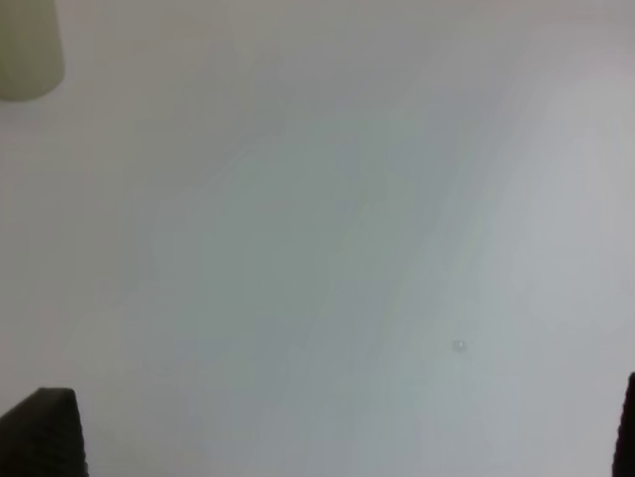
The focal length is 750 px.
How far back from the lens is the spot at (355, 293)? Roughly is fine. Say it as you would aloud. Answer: Forty-two centimetres.
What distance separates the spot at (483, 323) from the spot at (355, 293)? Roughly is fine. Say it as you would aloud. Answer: Seven centimetres.
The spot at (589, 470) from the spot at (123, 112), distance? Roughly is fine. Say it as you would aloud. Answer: Thirty-five centimetres.
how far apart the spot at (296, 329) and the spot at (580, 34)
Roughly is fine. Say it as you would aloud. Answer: Thirty-six centimetres.
